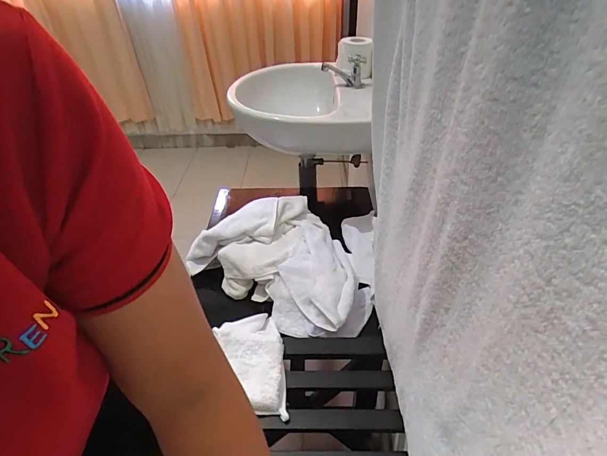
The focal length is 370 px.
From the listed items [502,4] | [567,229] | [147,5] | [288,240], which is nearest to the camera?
[567,229]

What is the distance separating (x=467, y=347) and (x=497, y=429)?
0.237 ft

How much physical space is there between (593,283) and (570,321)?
3.0cm

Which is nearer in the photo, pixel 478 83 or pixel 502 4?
pixel 502 4

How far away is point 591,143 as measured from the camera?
0.601ft

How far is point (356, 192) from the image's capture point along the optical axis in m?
1.23

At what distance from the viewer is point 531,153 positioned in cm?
24.2

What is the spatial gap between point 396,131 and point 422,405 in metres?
0.39

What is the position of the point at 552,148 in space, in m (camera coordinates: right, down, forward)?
(0.146, -0.046, 0.217)

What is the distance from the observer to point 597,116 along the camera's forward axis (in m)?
0.18

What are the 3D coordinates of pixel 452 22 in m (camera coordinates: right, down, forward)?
(0.135, -0.185, 0.333)

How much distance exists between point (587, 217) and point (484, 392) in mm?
191

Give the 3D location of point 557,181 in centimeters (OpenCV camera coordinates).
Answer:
(14.5, -2.6, 21.0)

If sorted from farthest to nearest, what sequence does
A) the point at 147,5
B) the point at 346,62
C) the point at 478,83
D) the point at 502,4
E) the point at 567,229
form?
the point at 147,5 → the point at 346,62 → the point at 478,83 → the point at 502,4 → the point at 567,229

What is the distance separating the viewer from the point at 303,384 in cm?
63.7

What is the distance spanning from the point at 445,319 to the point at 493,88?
232mm

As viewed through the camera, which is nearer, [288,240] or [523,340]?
[523,340]

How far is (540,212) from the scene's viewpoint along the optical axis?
0.23 metres

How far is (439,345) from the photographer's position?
40.9 cm

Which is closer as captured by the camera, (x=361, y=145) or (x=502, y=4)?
(x=502, y=4)

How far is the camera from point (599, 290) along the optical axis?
18.6cm

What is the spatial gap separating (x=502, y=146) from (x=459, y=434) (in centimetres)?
29.2

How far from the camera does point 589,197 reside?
188mm
